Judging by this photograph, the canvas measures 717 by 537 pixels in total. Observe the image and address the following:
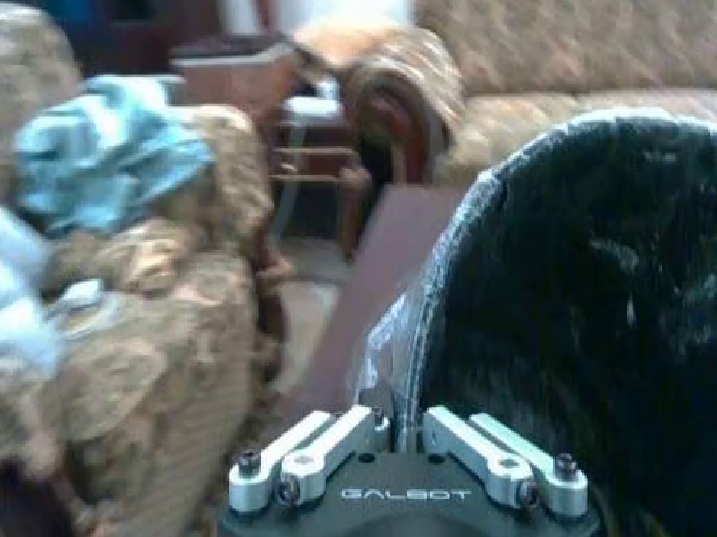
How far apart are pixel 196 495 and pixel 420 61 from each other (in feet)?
4.429

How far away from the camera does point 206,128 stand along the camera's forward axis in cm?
134.9

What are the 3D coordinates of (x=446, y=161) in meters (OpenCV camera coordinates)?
(0.321, -0.293, 1.684)

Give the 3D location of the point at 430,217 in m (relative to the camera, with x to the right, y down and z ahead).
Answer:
(0.184, -0.098, 1.184)

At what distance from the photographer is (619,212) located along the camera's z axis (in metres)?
0.272

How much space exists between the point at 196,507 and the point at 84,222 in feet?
2.062

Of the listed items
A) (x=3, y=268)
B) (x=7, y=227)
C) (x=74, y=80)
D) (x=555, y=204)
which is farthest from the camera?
(x=74, y=80)

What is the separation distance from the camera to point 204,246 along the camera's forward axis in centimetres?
130.9

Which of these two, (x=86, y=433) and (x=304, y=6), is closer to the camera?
(x=86, y=433)

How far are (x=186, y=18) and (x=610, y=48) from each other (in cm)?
205.4

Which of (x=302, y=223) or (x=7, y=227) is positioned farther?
(x=302, y=223)

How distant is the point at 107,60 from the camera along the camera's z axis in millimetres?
2557

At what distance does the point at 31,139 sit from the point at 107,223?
0.308m

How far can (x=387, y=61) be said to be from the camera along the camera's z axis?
5.574ft

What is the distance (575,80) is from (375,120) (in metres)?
0.919

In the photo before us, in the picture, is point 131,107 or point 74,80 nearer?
point 131,107

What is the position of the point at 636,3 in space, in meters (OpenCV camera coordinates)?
(1.130, -0.808, 1.843)

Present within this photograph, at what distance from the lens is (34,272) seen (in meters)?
1.136

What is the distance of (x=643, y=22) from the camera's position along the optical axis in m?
1.847

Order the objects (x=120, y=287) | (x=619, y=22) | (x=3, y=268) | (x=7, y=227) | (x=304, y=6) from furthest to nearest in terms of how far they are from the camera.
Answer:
(x=304, y=6) → (x=619, y=22) → (x=120, y=287) → (x=7, y=227) → (x=3, y=268)

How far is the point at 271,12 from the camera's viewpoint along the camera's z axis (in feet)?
8.087

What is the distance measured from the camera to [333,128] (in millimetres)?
1890

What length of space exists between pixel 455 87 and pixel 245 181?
107.7 cm
